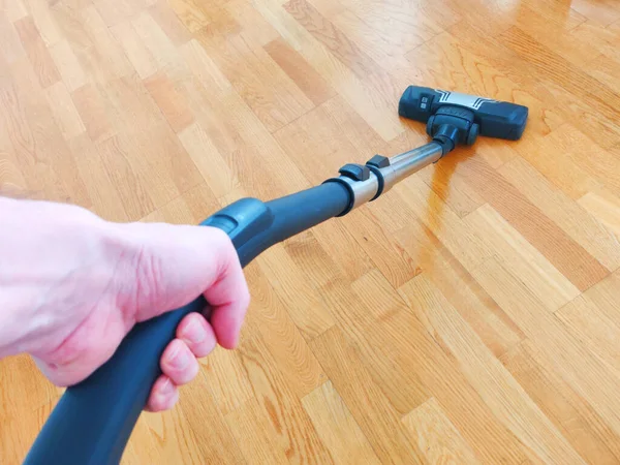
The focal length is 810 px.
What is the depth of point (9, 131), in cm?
157.8
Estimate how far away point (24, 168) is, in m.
1.516
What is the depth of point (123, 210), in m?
1.422
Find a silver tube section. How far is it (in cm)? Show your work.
Pixel: (391, 173)
Opposite edges: (346, 211), (440, 147)
Apparent span = sqrt((440 - 346)^2 + (211 - 147)^2) = 114 px
True span ≈ 17.0 cm
Depth = focal length * true span / apparent span = 810 * 17.0 / 114 = 120.8 cm
